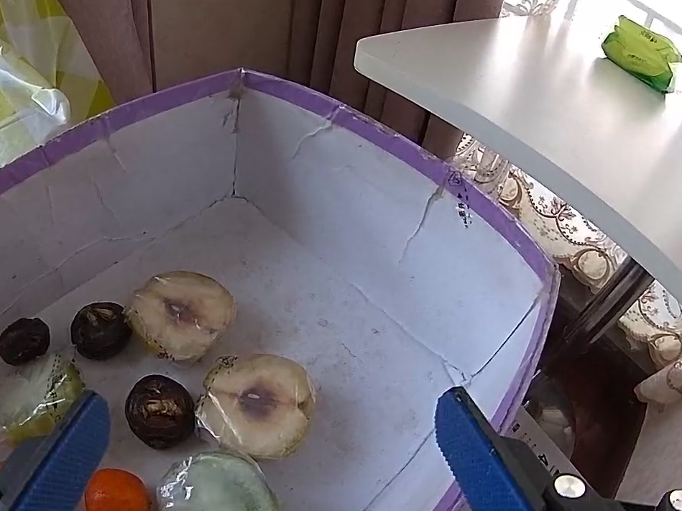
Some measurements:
[INFO] the purple-rimmed box distance from lens: 12 in
